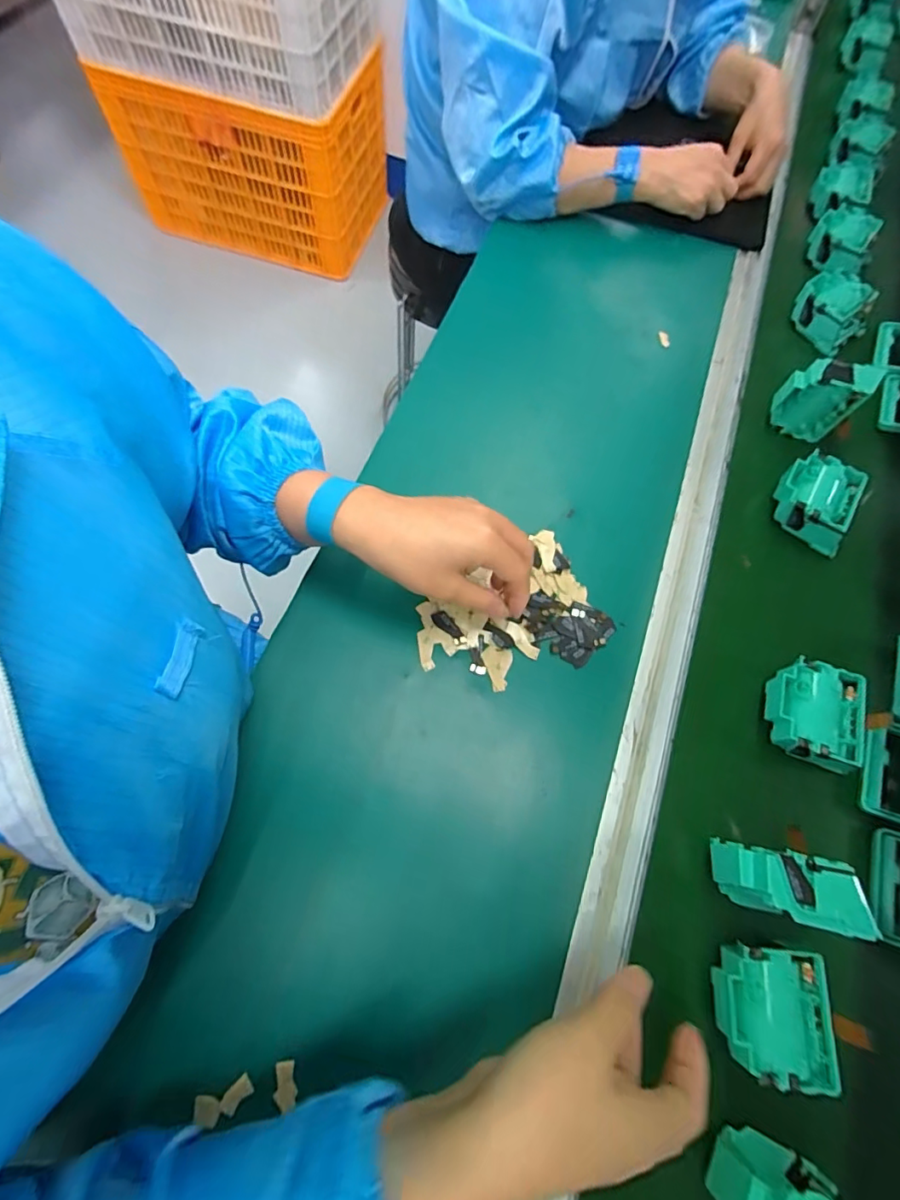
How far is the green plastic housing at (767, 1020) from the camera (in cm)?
32.4
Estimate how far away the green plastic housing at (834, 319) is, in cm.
59.1
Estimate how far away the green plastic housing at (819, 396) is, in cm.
51.5
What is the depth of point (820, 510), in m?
0.46
